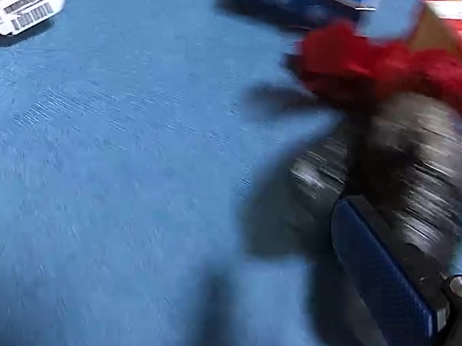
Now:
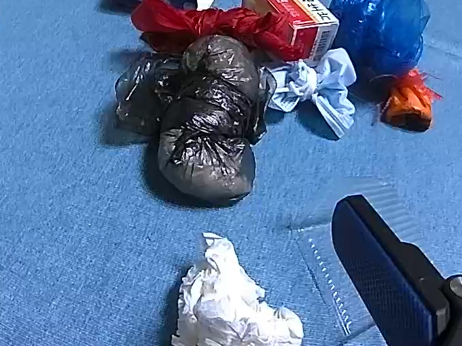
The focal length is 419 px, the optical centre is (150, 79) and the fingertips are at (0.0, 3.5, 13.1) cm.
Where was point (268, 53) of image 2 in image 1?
out of view
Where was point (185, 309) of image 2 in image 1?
out of view
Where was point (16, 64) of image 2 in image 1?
[99, 93]
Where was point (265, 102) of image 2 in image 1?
out of view
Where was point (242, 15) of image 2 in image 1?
[445, 64]
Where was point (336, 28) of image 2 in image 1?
out of view
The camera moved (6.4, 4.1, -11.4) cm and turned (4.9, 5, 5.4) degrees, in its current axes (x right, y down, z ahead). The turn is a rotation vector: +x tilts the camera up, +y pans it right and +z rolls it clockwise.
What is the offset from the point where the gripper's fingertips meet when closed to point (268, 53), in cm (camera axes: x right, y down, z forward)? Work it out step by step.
In image 1: out of view, so can't triangulate
Estimated depth ~ 28.8 cm
Right of the camera ~ 8.3 cm
Down from the camera ~ -1.8 cm
Offset = (right, down, depth) - fingertips = (8.3, -1.8, 28.8) - (0.0, 3.5, 13.1) = (8.3, -5.3, 15.7) cm
Would the fingertips close on that exact spot? no
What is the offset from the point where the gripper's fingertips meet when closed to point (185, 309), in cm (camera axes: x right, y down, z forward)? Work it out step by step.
In image 1: out of view, so can't triangulate
Estimated depth ~ 17.0 cm
Right of the camera ~ 1.6 cm
Down from the camera ~ 10.5 cm
Offset = (right, down, depth) - fingertips = (1.6, 10.5, 17.0) - (0.0, 3.5, 13.1) = (1.6, 7.0, 3.9) cm
Would the fingertips close on that exact spot? no
